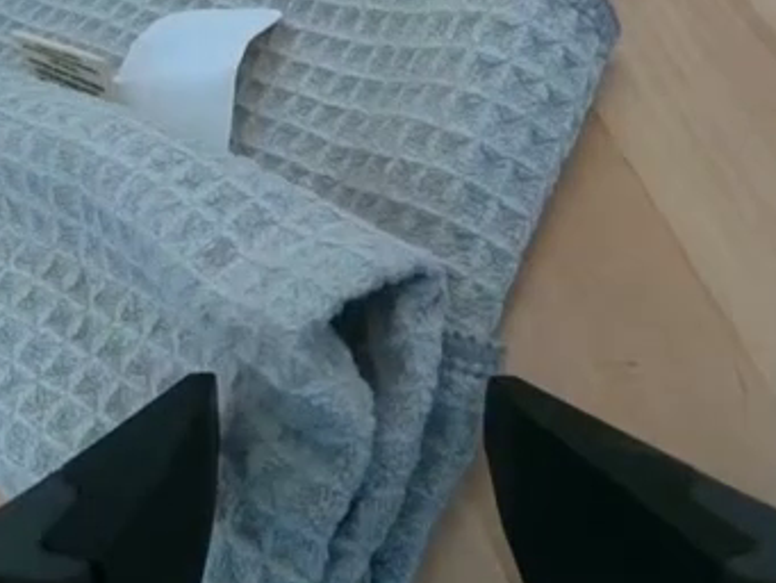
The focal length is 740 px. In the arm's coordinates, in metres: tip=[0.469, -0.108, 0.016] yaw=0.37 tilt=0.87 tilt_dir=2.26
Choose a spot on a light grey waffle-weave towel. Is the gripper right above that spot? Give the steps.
Light grey waffle-weave towel: pixel (30, 260)
Spot straight below the gripper: (364, 418)
Offset right in the picture ~ -0.071 m
Offset up in the picture ~ 0.043 m
Picture right, in the arm's axes = (cos(yaw), sin(yaw)) = (cos(0.37), sin(0.37)) = (0.932, 0.362)
Picture up, in the arm's axes = (-sin(yaw), cos(yaw)) = (-0.362, 0.932)
Move = offset right * picture right + offset up * picture up = -0.071 * (0.932, 0.362) + 0.043 * (-0.362, 0.932) = (-0.082, 0.014) m
Target = tip + move = (0.469, -0.108) + (-0.082, 0.014) = (0.387, -0.094) m
Distance to move = sqrt((-0.082)**2 + 0.014**2) = 0.083 m
Lined up (within 0.02 m)? 0.083 >= 0.02, so no
